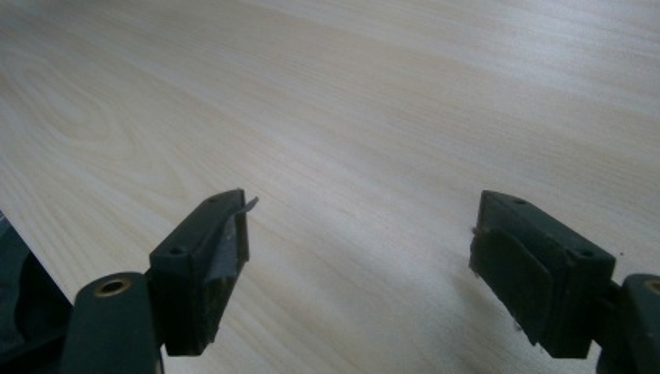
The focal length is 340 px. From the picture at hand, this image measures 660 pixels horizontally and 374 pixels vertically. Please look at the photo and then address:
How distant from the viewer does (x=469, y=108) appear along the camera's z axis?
148mm

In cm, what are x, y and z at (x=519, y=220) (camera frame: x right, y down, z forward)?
(4.1, 0.7, 7.4)

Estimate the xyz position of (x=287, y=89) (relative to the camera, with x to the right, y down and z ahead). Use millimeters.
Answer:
(-22, -51, 179)

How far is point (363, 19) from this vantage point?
19.4 cm

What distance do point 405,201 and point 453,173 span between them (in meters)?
0.022

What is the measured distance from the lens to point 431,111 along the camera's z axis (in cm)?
15.2

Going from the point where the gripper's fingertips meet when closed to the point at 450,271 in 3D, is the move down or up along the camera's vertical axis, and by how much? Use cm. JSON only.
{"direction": "down", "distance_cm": 2.3}

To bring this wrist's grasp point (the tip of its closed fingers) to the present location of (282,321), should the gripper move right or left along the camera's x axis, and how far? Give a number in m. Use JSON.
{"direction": "left", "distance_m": 0.026}

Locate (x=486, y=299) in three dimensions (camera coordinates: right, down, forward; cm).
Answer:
(5.2, 3.7, 11.1)

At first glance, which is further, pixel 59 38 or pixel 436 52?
pixel 59 38

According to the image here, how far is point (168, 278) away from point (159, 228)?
101 millimetres

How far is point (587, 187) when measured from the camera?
0.121m

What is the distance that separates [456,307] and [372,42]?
0.139 metres

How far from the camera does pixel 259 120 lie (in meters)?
0.173

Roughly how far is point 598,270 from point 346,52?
157mm

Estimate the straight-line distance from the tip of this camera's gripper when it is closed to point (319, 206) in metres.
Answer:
0.032

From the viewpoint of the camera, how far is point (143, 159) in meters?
0.178

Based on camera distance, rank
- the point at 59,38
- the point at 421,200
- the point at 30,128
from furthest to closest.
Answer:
the point at 59,38 → the point at 30,128 → the point at 421,200

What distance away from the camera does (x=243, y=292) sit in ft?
0.429

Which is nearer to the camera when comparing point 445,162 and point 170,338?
point 170,338

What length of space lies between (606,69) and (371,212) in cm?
11.7

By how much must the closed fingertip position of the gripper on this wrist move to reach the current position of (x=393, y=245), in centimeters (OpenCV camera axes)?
(1.5, 1.5, 1.5)

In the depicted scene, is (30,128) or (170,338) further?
(30,128)

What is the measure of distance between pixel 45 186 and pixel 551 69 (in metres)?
0.261

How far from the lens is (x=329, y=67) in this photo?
18.1 cm

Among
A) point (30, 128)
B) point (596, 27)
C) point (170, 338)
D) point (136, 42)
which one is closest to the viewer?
point (170, 338)

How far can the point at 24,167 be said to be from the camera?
0.196m
